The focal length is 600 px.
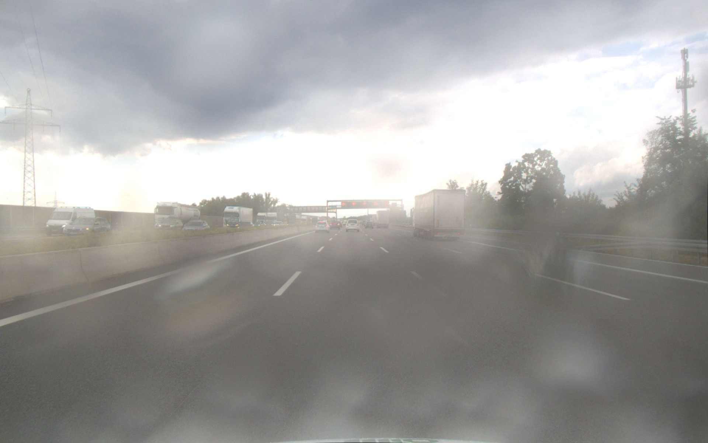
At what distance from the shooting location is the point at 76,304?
1093 cm

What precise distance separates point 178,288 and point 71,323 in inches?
179

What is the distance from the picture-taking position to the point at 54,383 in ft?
18.5

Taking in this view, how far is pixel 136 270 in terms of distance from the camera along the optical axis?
57.4ft

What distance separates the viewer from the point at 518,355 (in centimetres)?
686

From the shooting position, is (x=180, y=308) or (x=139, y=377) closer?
(x=139, y=377)

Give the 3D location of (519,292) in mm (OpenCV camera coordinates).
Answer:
(3450, 1536, 12867)

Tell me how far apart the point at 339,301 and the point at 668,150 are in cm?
4979

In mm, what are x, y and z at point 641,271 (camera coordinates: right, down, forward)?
(8857, 1602, 18761)

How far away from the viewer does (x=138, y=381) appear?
5755 millimetres

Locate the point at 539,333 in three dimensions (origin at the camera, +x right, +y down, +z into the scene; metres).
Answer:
(2.44, 1.49, 8.09)

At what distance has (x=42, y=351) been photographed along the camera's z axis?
23.1 feet

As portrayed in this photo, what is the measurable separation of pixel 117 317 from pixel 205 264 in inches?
448

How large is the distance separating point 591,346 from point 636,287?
7.94 metres

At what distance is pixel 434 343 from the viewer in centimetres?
744

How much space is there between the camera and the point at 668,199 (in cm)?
3496

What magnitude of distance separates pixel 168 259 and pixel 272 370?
1571cm

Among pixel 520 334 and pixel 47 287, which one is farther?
pixel 47 287

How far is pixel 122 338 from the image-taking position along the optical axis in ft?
25.2

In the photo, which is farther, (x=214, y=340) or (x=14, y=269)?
(x=14, y=269)

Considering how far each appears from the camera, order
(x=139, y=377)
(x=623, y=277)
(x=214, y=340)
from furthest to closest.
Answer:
(x=623, y=277), (x=214, y=340), (x=139, y=377)

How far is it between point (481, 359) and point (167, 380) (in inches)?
131

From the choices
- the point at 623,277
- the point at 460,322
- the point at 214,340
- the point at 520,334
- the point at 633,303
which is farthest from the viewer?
the point at 623,277
